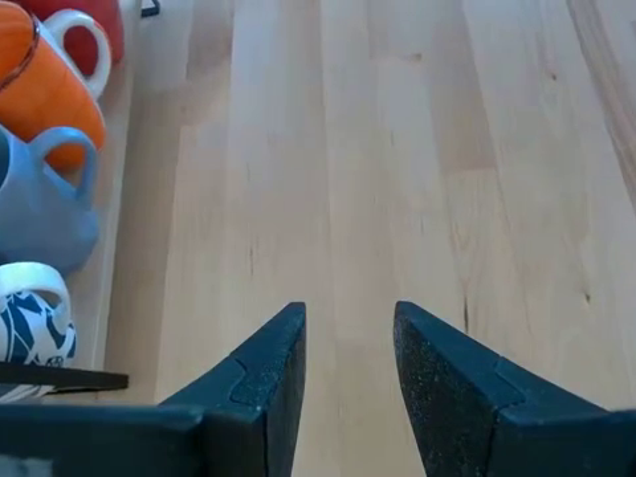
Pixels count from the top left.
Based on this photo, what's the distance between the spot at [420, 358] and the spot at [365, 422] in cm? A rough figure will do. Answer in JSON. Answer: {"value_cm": 24}
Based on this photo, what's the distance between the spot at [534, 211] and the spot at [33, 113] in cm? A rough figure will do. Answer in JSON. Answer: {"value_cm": 37}
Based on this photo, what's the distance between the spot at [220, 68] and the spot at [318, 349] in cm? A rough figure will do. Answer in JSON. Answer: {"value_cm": 30}
